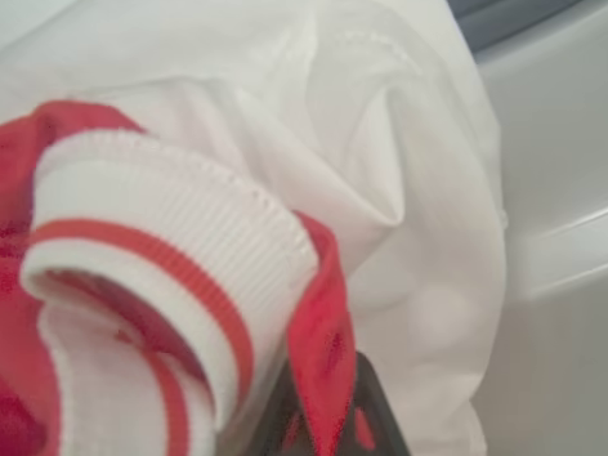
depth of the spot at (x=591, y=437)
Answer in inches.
Somewhere near 12 in.
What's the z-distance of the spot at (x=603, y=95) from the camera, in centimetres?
Its depth is about 18 cm.
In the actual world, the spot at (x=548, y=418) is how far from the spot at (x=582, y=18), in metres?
Approximately 0.19 m.
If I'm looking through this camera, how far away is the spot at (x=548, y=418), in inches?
It's about 11 in away.
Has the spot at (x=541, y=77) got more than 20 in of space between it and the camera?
no
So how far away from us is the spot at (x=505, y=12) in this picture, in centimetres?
Roughly 17 cm.
